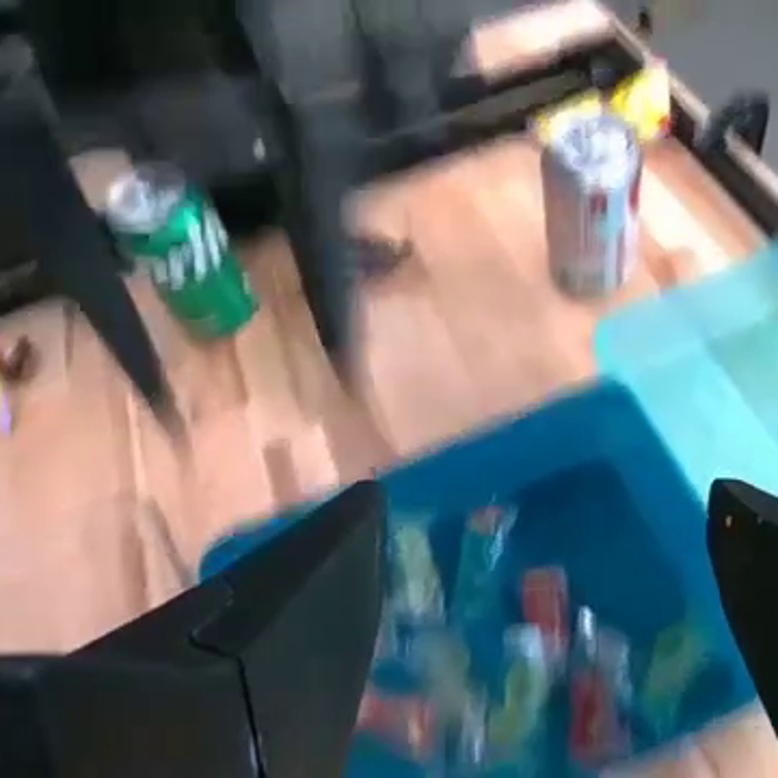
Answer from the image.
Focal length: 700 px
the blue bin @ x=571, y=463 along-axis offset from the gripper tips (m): 0.31
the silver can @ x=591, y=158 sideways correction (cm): right by 5
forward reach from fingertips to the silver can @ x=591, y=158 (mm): 358
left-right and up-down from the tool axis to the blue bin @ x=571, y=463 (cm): right by 4, then down by 15
